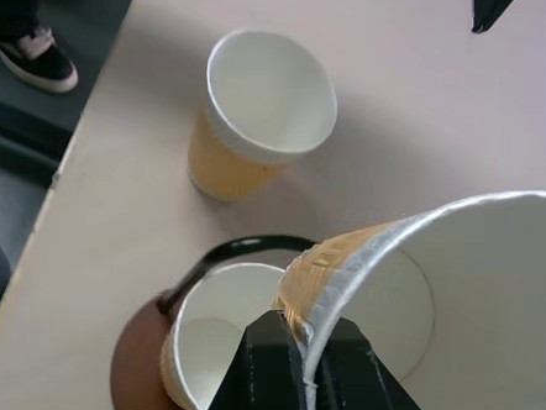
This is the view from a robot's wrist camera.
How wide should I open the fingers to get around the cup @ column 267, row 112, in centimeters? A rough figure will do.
Roughly 7 cm.
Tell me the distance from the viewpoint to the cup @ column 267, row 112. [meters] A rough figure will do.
Depth: 0.29 m.
